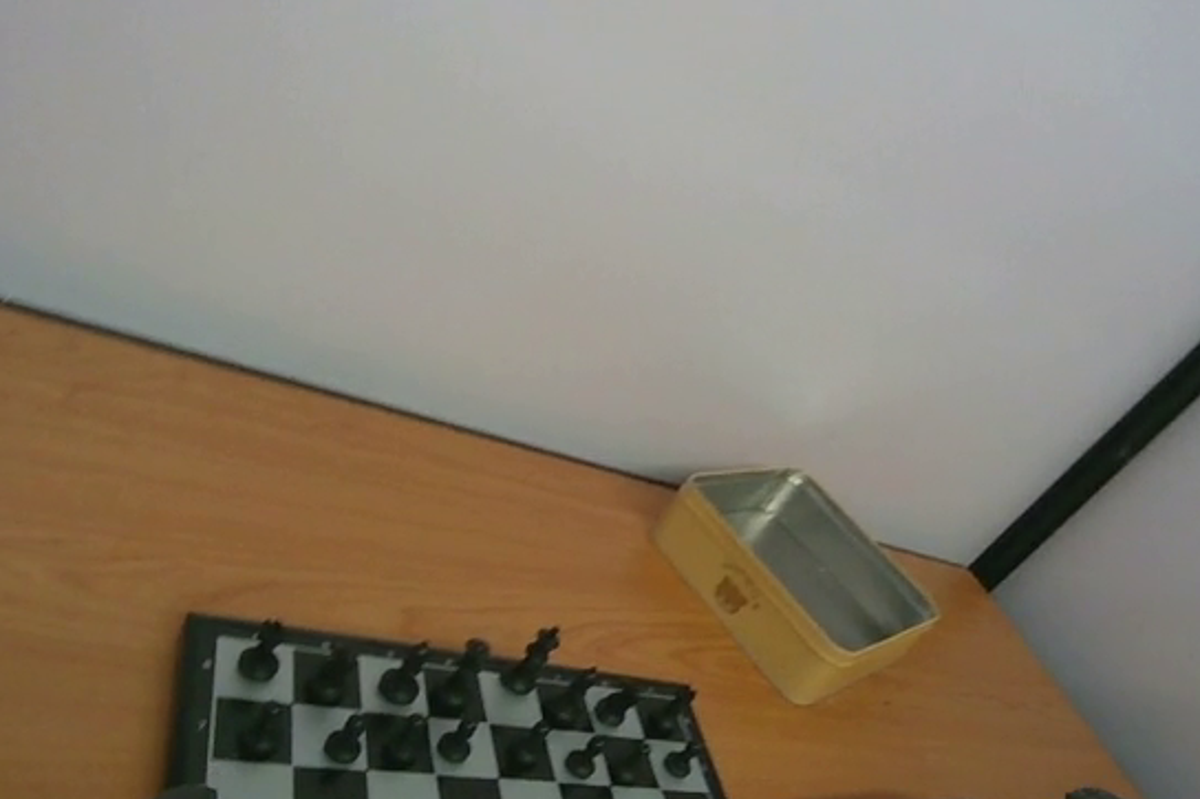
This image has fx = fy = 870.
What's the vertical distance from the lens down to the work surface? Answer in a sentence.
The camera is at 33.3 cm.
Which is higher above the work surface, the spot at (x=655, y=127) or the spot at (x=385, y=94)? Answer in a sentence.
The spot at (x=655, y=127) is higher.
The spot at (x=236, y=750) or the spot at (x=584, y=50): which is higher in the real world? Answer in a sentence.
The spot at (x=584, y=50) is higher.
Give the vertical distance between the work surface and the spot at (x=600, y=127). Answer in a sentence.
Its height is 22.9 cm.
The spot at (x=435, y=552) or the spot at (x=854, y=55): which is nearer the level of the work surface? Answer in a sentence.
The spot at (x=435, y=552) is lower.
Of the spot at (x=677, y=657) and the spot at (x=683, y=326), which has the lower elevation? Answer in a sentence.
The spot at (x=677, y=657) is lower.
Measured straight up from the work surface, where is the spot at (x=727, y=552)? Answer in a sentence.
Its height is 4.4 cm.
